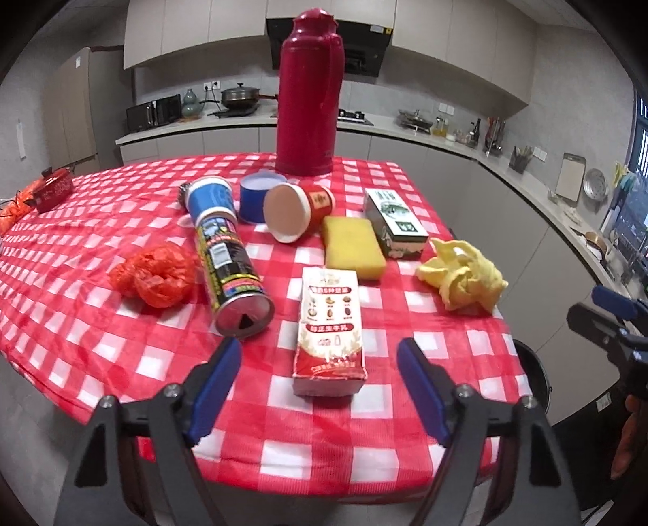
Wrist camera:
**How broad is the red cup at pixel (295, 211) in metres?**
0.095

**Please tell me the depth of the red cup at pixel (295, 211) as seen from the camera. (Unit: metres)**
0.281

